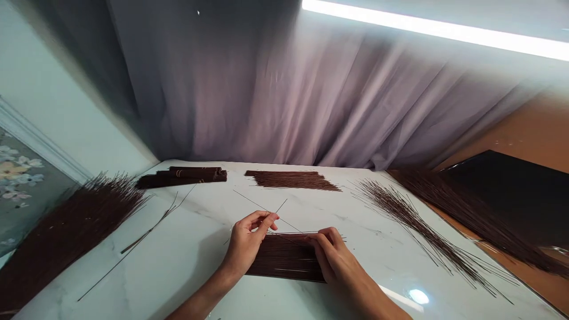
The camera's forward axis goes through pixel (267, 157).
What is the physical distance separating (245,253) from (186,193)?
0.34 metres

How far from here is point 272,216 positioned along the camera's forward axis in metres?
0.28

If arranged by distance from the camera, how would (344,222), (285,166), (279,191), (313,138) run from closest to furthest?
(344,222)
(279,191)
(313,138)
(285,166)

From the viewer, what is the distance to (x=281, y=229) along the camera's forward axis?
34.3cm

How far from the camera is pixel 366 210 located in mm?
408

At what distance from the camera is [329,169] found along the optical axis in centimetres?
61.5

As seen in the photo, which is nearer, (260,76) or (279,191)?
(260,76)

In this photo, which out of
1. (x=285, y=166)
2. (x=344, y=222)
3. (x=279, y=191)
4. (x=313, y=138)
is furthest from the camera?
(x=285, y=166)

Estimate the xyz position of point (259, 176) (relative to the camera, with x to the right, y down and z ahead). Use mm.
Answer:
(-34, 103, 560)

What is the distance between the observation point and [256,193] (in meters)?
0.46

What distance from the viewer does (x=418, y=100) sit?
39.0 centimetres

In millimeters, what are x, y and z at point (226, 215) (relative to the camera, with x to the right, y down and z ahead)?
(-115, 216, 387)

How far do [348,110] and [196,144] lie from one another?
0.60 metres

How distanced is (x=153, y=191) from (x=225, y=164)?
281 millimetres

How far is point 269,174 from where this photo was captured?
574mm

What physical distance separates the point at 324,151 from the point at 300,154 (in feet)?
0.38

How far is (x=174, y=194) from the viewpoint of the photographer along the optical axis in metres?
0.46

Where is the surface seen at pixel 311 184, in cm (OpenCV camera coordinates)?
(16.5, 13.6, 52.0)

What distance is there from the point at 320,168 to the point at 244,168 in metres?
0.34

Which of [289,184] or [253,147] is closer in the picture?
[289,184]

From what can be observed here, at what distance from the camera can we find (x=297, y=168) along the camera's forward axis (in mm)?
610

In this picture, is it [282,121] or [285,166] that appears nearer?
[282,121]

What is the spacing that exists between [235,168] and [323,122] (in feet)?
1.40
